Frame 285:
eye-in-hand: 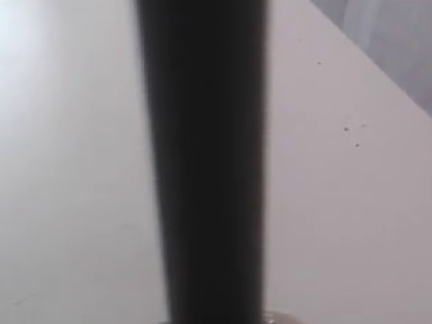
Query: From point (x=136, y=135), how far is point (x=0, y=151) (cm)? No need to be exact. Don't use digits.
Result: ten centimetres
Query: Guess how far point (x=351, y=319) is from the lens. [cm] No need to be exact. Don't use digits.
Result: forty centimetres
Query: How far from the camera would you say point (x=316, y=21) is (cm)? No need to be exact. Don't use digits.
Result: seventy centimetres
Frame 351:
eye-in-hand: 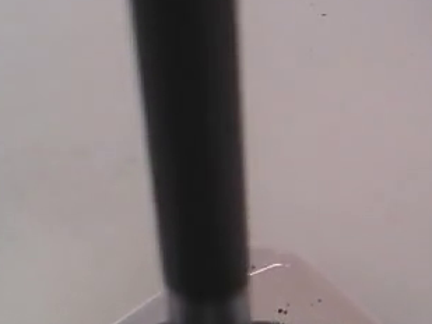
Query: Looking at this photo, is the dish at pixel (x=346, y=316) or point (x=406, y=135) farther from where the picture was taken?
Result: point (x=406, y=135)
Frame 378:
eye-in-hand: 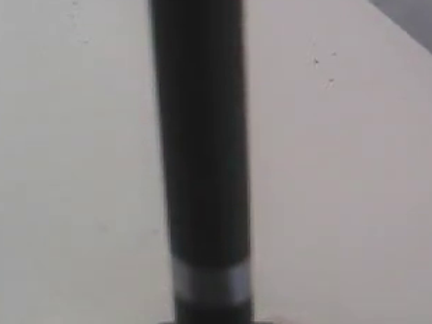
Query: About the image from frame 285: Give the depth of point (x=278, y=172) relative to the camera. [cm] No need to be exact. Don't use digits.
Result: fifty centimetres
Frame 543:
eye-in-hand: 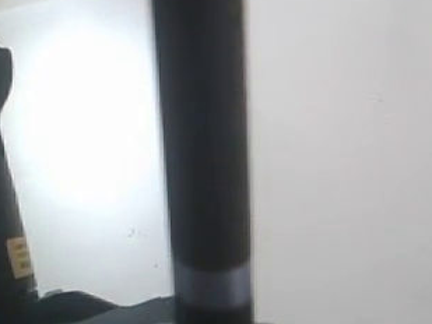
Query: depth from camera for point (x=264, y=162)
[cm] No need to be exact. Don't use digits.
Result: fifty-eight centimetres
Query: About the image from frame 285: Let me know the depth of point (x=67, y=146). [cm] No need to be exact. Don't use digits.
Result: fifty centimetres
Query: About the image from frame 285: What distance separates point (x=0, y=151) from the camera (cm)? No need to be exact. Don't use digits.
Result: forty-eight centimetres
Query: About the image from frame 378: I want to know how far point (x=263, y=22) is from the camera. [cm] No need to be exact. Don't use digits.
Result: fifty-four centimetres
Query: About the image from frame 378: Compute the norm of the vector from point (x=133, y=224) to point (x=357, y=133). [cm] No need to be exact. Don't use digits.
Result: seventeen centimetres
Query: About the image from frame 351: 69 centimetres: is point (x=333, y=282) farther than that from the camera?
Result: no
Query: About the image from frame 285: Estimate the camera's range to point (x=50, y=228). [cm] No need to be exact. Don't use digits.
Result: forty-three centimetres
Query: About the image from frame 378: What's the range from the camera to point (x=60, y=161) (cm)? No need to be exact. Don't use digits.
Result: forty-three centimetres
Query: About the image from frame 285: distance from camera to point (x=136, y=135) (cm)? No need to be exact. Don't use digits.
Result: fifty-two centimetres
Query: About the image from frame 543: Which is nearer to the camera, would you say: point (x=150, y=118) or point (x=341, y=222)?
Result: point (x=341, y=222)
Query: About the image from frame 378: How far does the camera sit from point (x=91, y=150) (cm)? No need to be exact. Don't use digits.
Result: forty-four centimetres
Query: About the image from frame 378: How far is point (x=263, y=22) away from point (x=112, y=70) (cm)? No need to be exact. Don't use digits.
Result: thirteen centimetres
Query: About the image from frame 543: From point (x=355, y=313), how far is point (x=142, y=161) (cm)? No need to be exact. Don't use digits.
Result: twenty-six centimetres
